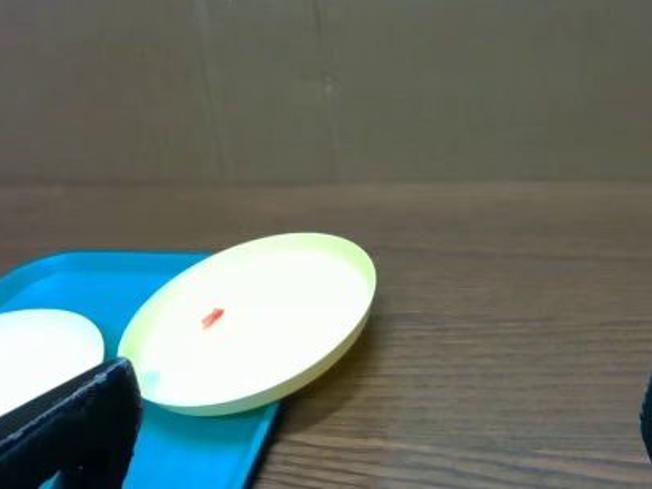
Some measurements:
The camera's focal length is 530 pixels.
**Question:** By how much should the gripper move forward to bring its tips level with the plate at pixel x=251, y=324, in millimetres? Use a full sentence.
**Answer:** Counting only the direction the gripper points, the plate at pixel x=251, y=324 is ahead of the jaw tips by 245 mm.

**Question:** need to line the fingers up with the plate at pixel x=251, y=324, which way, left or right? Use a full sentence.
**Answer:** To bring the tool in line with the plate at pixel x=251, y=324, nudge it left.

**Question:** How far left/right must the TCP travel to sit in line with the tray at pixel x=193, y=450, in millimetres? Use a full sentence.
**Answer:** To line the gripper up with the tray at pixel x=193, y=450, it needs to move 114 mm left.

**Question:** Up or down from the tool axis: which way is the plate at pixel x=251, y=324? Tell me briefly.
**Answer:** The gripper should go down.

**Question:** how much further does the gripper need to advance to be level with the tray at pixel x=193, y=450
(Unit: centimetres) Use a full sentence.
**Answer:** For the fingertips to be even with the tray at pixel x=193, y=450, the arm must advance 14.1 cm.

